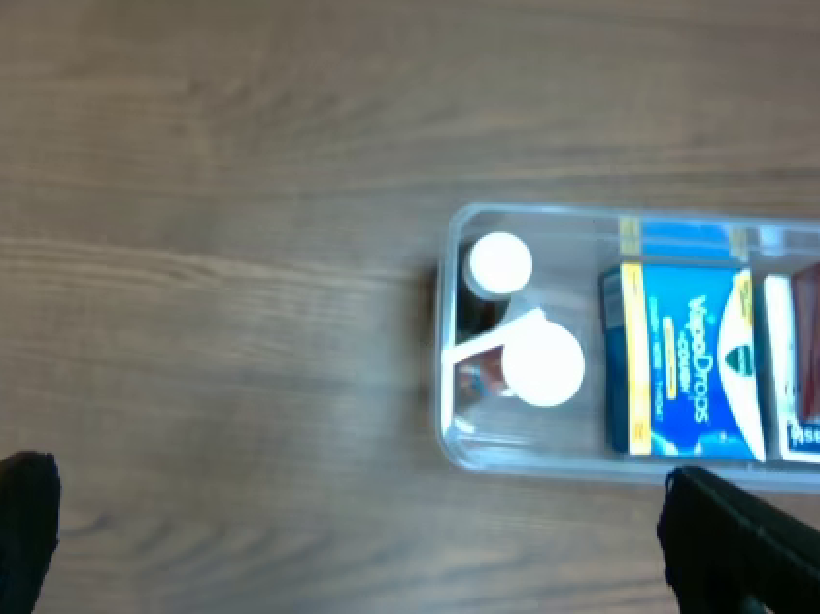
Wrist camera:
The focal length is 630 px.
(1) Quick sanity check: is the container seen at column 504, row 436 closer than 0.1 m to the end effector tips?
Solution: no
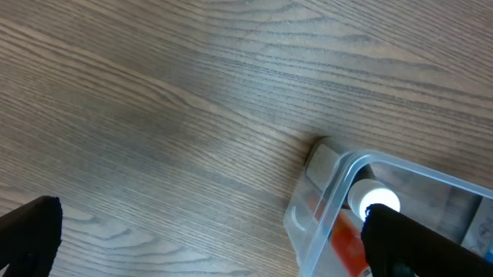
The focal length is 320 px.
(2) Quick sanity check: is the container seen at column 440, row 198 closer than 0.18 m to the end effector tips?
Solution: no
